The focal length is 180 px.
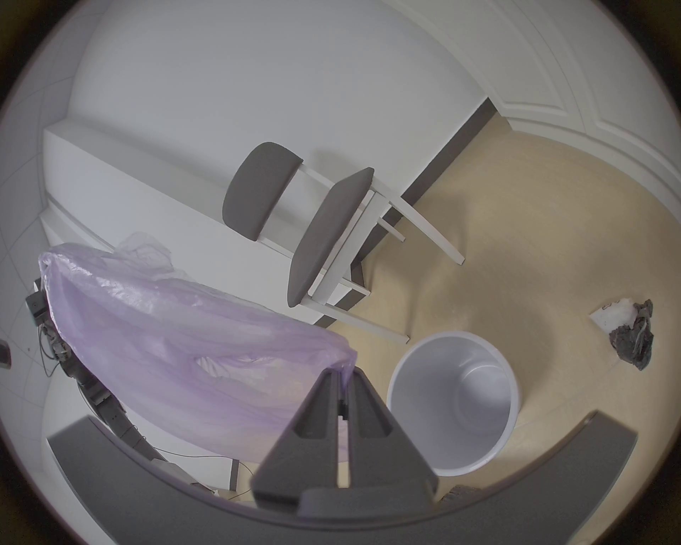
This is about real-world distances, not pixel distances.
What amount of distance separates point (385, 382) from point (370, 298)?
41.4cm

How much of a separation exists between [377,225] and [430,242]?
1.193 ft

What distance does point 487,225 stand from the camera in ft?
1.65

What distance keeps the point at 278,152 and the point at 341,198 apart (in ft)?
1.31

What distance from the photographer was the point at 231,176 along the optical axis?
0.81 m

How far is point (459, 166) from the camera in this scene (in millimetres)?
709

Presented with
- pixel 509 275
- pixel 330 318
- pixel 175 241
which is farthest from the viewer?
pixel 330 318

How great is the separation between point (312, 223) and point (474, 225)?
587 millimetres

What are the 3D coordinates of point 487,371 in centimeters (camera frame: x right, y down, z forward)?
(36.0, 24.0, 34.0)

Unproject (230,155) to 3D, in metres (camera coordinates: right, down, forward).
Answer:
(-0.552, -0.590, 0.739)

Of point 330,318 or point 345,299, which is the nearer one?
point 345,299

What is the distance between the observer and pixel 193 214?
65.6 centimetres

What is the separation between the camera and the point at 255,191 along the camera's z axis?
0.64 m

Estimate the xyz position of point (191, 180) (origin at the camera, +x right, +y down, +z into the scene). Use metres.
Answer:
(-0.783, -0.489, 0.738)

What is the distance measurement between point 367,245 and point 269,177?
26.23 inches

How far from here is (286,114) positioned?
64.0 centimetres

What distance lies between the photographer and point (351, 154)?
0.77 m

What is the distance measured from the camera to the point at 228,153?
0.73 meters

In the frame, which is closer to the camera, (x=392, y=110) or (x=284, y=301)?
(x=392, y=110)

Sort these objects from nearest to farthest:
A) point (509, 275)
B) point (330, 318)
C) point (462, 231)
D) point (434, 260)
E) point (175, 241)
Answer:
point (509, 275), point (462, 231), point (434, 260), point (175, 241), point (330, 318)

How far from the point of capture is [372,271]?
101.0 centimetres

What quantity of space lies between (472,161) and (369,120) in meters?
0.50
